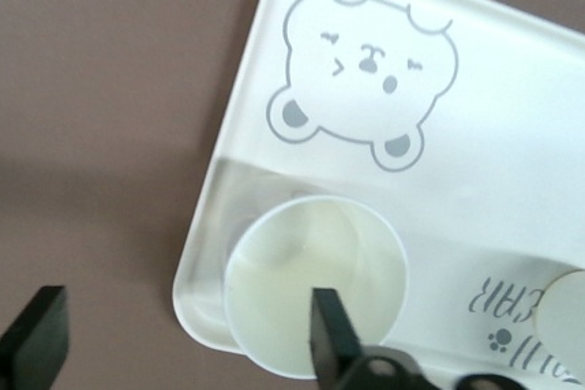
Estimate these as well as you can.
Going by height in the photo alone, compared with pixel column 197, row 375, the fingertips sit higher.
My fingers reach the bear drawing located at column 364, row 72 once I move 88 mm right, 80 mm up and 129 mm forward.
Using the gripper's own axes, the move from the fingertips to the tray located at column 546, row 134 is 201 mm right, 44 mm up and 149 mm forward.
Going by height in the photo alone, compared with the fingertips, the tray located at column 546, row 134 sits higher.
